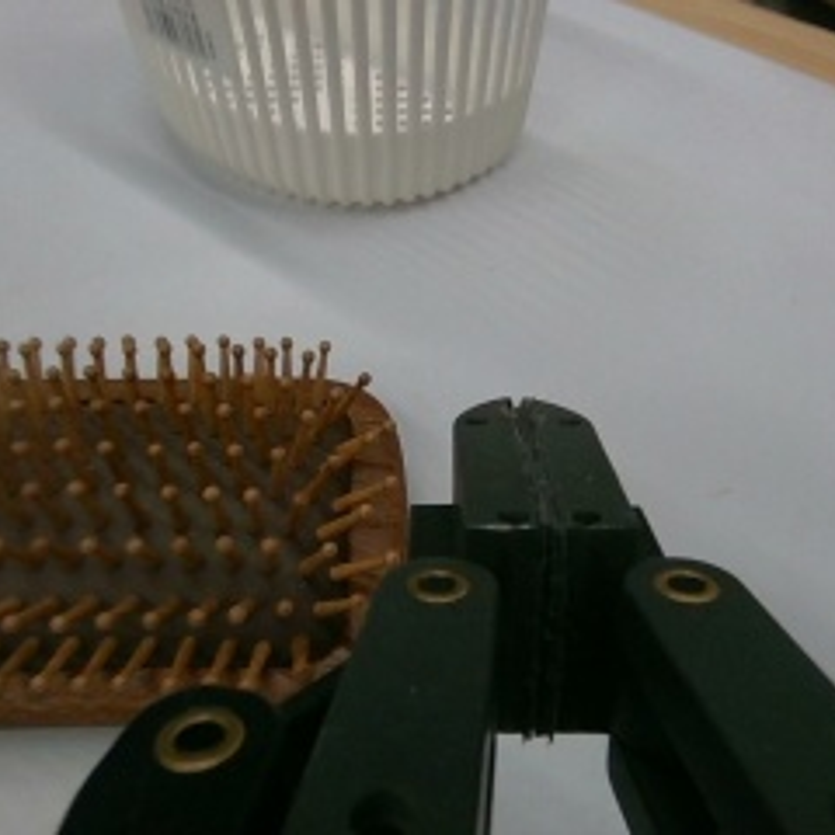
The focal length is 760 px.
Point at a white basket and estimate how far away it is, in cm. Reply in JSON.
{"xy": [353, 99], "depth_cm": 22.0}
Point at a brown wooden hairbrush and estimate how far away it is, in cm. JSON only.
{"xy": [74, 541], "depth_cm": 16.3}
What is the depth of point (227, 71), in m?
0.22
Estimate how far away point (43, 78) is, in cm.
29.6
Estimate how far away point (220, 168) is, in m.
0.27
